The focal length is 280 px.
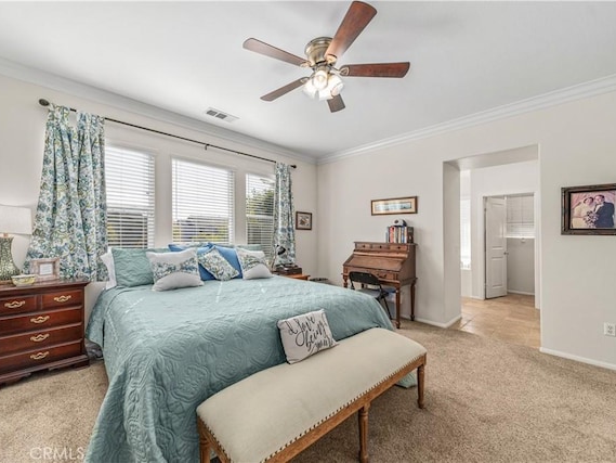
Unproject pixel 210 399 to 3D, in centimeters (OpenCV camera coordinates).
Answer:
(-46, 78, 130)

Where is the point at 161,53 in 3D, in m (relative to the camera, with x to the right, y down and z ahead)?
(-1.19, -1.45, 2.25)

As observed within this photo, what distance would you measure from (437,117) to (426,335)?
2.67 m

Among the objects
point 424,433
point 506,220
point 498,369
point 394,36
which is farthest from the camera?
point 506,220

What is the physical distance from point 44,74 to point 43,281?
1.90 metres

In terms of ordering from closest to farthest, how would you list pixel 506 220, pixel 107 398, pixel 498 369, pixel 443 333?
pixel 107 398
pixel 498 369
pixel 443 333
pixel 506 220

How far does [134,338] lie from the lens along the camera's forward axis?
145 centimetres

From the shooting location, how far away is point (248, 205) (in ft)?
14.2

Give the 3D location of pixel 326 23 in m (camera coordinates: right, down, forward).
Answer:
(0.12, -1.43, 1.93)

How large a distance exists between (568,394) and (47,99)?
516 cm

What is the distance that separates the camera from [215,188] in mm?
3920

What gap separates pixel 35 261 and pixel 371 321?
9.66 ft

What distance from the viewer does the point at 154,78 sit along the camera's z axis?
8.56 ft

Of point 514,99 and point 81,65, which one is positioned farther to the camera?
point 514,99

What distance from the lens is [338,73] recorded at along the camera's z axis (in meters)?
2.07

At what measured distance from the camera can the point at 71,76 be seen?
2578mm

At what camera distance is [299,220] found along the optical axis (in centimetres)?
502

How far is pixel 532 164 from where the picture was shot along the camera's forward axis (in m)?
4.88

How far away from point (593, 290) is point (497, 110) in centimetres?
209

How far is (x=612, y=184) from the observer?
260 centimetres

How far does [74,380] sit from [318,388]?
85.8 inches

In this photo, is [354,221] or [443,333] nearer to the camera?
[443,333]

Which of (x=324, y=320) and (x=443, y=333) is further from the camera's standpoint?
(x=443, y=333)
